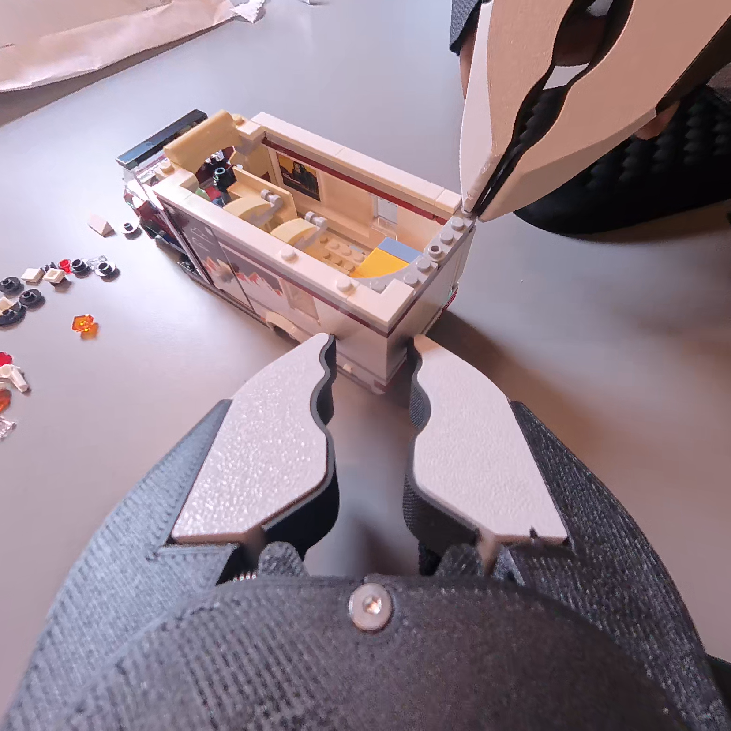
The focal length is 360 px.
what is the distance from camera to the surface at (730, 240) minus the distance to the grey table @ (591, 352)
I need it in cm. The surface at (730, 240) sits deeper in the scene than the grey table @ (591, 352), by 2.8 centimeters.
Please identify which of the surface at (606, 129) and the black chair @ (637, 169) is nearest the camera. In the depth comparison of the surface at (606, 129) and the black chair @ (637, 169), the closer one is the surface at (606, 129).
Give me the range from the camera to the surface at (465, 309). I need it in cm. Looking through the camera, the surface at (465, 309) is about 19.1 centimeters away.
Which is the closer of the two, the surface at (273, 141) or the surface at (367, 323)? Depth-wise, of the surface at (273, 141) and the surface at (367, 323), the nearer is the surface at (367, 323).
